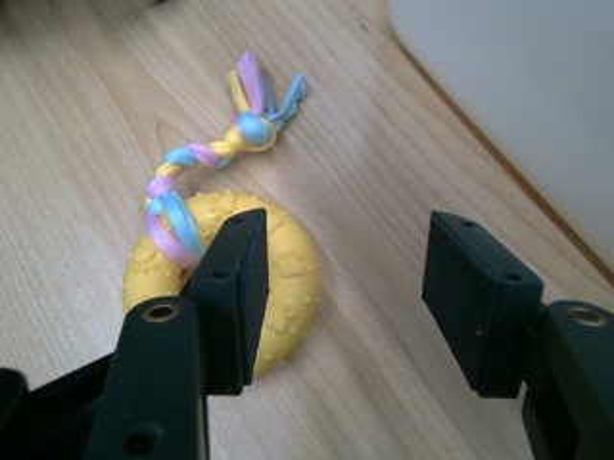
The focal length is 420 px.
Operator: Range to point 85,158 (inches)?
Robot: 7 in.
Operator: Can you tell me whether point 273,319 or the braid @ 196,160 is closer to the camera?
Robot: Point 273,319.
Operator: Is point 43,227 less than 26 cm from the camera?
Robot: Yes.
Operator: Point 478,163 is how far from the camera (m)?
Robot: 0.17 m.
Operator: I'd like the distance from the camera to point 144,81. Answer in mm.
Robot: 199 mm.
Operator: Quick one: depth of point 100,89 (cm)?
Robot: 20 cm.
